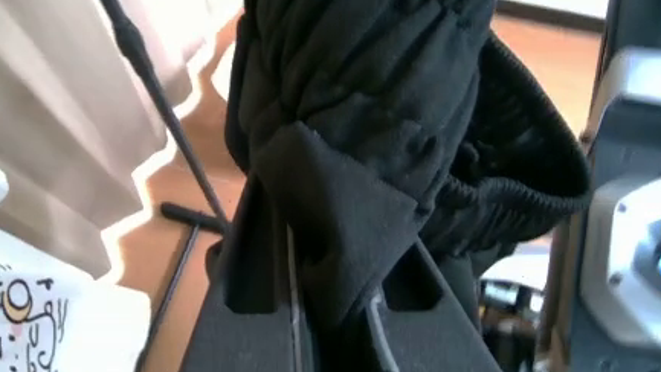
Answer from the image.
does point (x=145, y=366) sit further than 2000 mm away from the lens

no

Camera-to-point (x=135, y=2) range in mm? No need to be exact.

Approximately 1028 mm.

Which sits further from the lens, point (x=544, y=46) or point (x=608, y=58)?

Point (x=544, y=46) sits farther back.

